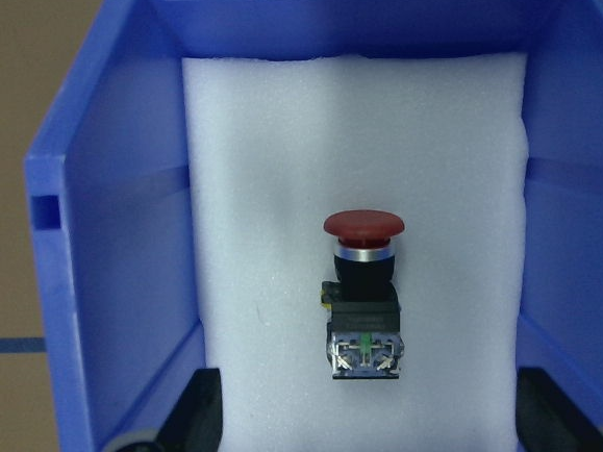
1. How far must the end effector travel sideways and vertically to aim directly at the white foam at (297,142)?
Left by 3.3 cm; up by 7.9 cm
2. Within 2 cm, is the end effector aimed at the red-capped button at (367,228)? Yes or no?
No
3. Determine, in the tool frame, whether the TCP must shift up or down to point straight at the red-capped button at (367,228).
Up
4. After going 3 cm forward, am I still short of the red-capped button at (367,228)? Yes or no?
Yes
